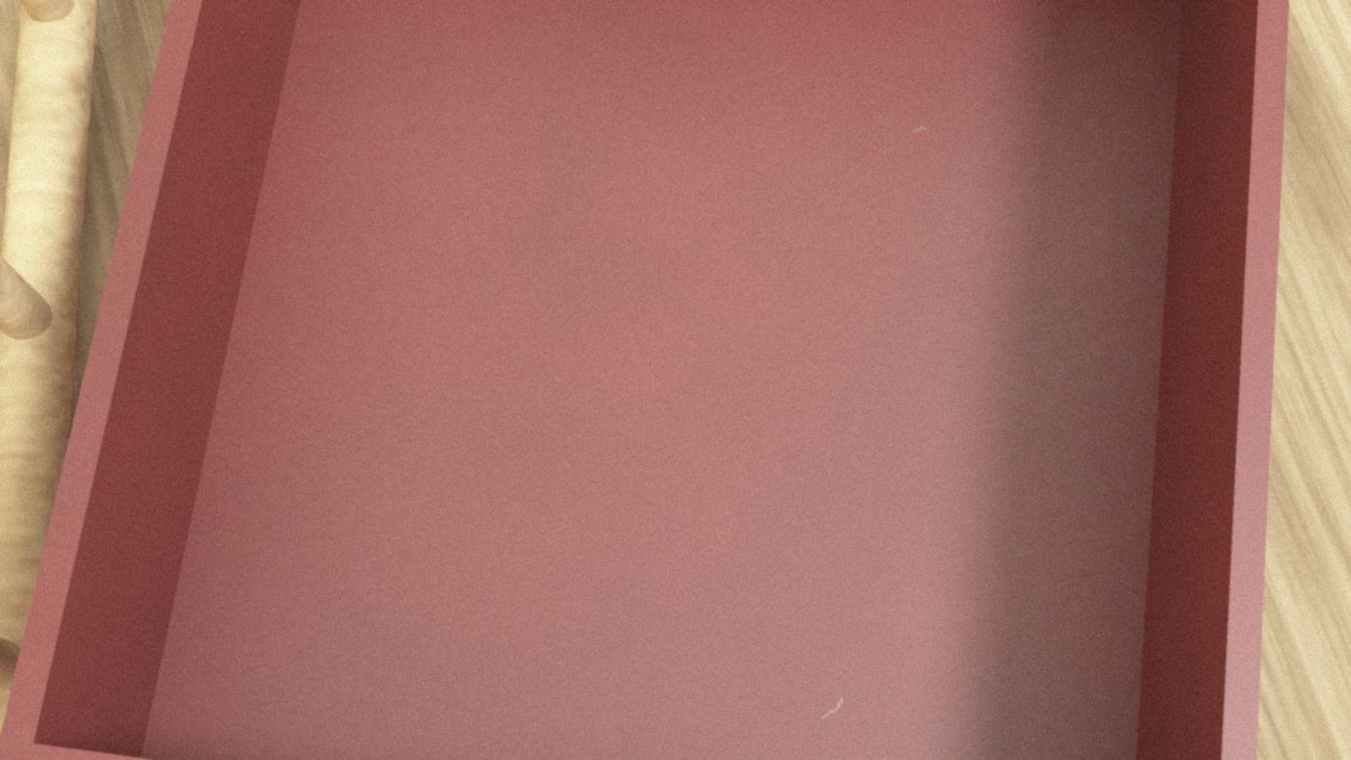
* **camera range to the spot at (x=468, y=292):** 11 in
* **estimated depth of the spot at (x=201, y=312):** 10 in
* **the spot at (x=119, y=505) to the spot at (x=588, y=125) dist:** 4 in
